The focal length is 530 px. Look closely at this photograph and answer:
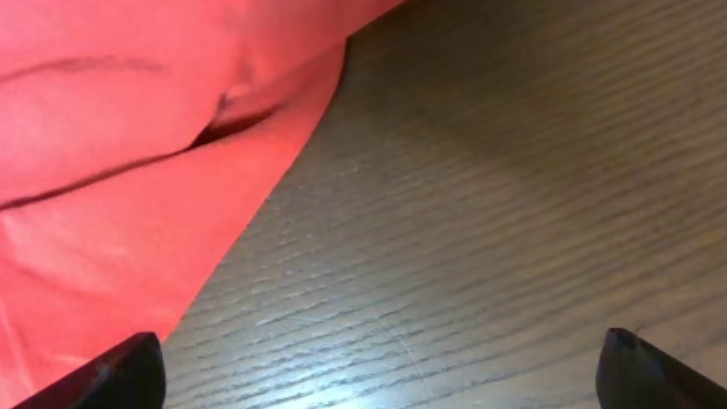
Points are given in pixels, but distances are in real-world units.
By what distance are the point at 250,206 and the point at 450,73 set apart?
94 mm

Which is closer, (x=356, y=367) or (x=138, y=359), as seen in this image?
(x=138, y=359)

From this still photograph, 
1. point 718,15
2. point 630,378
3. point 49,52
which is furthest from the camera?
point 49,52

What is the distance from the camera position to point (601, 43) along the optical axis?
0.634ft

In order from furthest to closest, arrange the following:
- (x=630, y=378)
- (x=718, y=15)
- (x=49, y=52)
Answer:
1. (x=49, y=52)
2. (x=718, y=15)
3. (x=630, y=378)

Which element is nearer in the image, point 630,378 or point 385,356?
point 630,378

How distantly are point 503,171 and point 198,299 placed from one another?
0.130 m

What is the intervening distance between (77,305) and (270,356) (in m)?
0.082

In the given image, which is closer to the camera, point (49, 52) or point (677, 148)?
point (677, 148)

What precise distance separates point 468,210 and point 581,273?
0.049 metres

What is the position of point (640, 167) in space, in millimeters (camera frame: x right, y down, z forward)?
(104, -14, 194)

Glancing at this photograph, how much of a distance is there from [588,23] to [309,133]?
0.114m

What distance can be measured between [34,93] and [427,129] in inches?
6.31

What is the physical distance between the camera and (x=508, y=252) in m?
0.200

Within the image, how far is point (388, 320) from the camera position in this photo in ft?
0.675

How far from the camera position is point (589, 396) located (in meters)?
0.199

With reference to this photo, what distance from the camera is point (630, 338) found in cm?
8.9

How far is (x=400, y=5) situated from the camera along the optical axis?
0.200 metres

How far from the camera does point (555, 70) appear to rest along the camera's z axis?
196mm

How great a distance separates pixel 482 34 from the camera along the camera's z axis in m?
0.198

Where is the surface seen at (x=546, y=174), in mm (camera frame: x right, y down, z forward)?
(69, -11, 198)

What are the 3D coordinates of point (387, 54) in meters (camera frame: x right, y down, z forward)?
(0.009, -0.058, 0.202)

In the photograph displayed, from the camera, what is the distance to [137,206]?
0.214 meters
